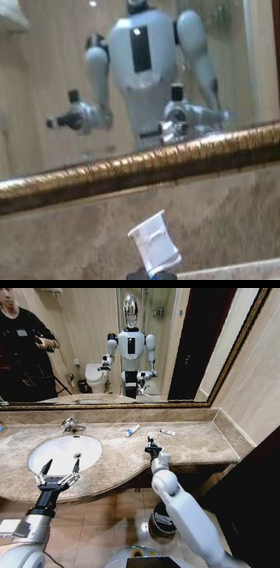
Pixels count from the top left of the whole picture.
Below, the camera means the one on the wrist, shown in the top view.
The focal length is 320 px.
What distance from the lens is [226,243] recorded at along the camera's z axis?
531 millimetres

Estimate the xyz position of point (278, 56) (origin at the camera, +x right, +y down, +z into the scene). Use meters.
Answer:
(0.660, -0.294, 1.545)

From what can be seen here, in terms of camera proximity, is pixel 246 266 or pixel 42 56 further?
pixel 42 56

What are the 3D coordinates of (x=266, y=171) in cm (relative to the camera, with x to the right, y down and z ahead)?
(20.7, 4.0, 52.0)

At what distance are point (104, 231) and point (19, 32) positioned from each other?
7.860ft

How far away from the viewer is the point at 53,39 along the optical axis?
8.554 ft

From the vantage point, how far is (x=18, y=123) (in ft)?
8.26

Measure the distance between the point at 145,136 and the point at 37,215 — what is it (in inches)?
33.57

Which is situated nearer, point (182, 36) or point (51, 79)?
point (182, 36)

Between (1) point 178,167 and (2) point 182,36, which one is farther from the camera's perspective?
(2) point 182,36

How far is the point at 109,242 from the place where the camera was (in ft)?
1.83

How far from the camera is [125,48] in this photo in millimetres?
1337

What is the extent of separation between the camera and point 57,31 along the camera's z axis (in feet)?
8.55

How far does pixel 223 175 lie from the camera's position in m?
0.53

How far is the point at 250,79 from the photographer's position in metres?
1.72

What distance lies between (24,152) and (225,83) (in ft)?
5.23

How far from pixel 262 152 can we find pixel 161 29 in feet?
2.91
